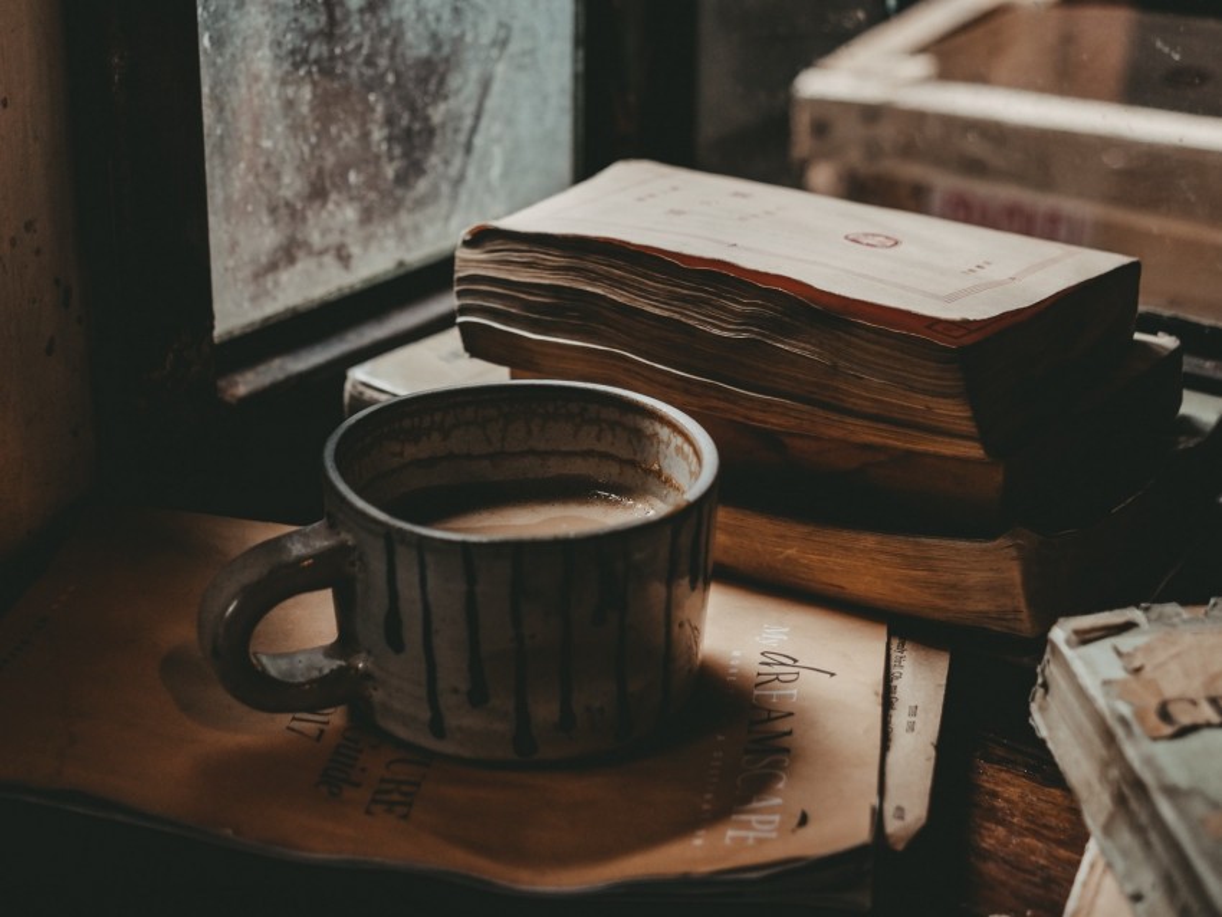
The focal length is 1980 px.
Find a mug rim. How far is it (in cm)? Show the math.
Pixel: (509, 385)
Edges: (322, 466), (716, 452)
Size in the image = √((716 − 322)² + (466 − 452)²) = 394 px
Physical size ≈ 9.5 cm
Distance from the camera = focal length × physical size ÷ size in the image = 1980 × 9.5 ÷ 394 = 47.7 cm
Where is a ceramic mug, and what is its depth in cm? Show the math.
Pixel: (492, 571)
Edges: (203, 640), (712, 519)
Size in the image = √((712 − 203)² + (640 − 519)²) = 523 px
Physical size ≈ 12.1 cm
Distance from the camera = focal length × physical size ÷ size in the image = 1980 × 12.1 ÷ 523 = 45.8 cm
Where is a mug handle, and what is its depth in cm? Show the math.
Pixel: (255, 604)
Edges: (275, 712), (286, 532)
Size in the image = √((286 − 275)² + (712 − 532)²) = 180 px
Physical size ≈ 4.1 cm
Distance from the camera = focal length × physical size ÷ size in the image = 1980 × 4.1 ÷ 180 = 45.1 cm
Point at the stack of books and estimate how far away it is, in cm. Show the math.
Pixel: (863, 385)
Edges: (472, 230), (1185, 512)
Size in the image = √((1185 − 472)² + (512 − 230)²) = 767 px
Physical size ≈ 20.7 cm
Distance from the camera = focal length × physical size ÷ size in the image = 1980 × 20.7 ÷ 767 = 53.4 cm
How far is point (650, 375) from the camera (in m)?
0.547
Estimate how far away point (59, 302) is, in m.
0.528
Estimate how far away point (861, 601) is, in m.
0.536
